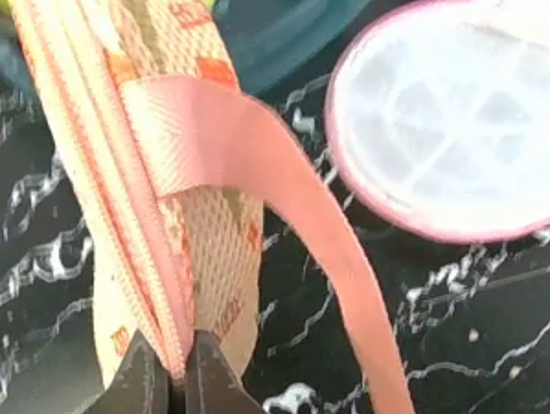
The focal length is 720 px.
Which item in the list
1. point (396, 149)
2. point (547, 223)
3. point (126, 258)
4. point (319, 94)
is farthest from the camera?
point (319, 94)

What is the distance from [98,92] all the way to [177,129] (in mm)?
19

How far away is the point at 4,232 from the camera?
0.425 meters

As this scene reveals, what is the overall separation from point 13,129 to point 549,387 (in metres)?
0.351

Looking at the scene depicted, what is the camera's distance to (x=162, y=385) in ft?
0.353

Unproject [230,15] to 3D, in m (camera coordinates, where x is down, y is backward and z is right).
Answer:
(-0.129, -0.498, -0.031)

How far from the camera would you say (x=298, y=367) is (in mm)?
383

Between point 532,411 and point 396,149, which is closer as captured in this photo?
point 532,411

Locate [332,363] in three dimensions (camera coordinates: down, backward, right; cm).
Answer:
(8.3, -38.4, 2.9)

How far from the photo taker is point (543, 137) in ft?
1.422

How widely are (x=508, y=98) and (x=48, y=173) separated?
28.3cm

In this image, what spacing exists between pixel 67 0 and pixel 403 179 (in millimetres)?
312

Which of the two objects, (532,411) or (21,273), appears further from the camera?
(21,273)

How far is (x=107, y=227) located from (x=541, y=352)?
12.64 inches

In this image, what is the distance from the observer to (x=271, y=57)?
0.385 meters

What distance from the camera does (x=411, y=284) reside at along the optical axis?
1.327ft

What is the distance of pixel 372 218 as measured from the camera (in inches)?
16.72

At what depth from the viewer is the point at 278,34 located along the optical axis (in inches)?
15.15

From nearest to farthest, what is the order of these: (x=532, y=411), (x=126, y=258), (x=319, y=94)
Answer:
(x=126, y=258), (x=532, y=411), (x=319, y=94)

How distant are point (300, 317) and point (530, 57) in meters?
0.212

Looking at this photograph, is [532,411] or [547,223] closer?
[532,411]

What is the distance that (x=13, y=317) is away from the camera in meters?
0.399

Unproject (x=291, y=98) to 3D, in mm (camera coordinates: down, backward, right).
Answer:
(-68, -465, 9)
